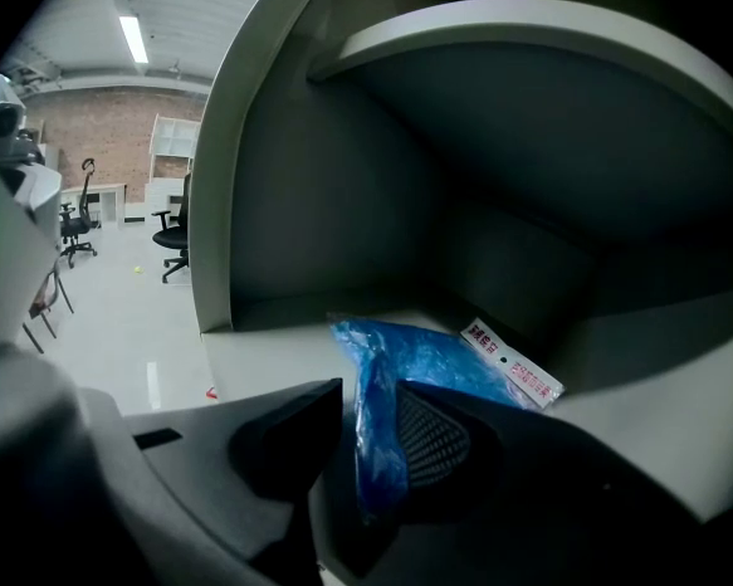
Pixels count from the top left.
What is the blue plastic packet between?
Your gripper's fingers

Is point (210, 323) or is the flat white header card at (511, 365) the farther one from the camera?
I'd go with the flat white header card at (511, 365).

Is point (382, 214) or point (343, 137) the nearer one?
Going with point (343, 137).

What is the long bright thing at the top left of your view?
It is a ceiling light.

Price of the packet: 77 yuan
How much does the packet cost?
77 yuan

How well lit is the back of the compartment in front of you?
It is dim and in deep shadow.

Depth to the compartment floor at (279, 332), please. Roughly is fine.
6 inches or so.

